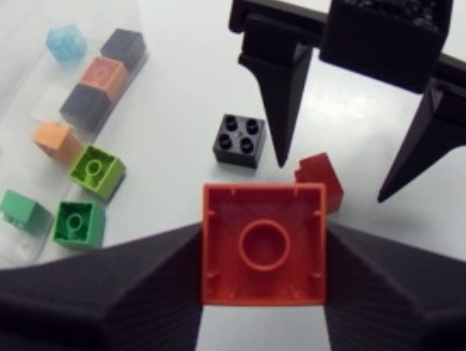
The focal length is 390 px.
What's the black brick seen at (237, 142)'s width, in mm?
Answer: Approx. 31 millimeters
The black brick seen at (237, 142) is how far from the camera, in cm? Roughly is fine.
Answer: Approx. 28 centimeters
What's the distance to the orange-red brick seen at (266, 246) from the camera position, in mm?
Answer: Approx. 99 millimeters
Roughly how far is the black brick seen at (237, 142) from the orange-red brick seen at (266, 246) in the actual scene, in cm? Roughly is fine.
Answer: Approx. 18 centimeters
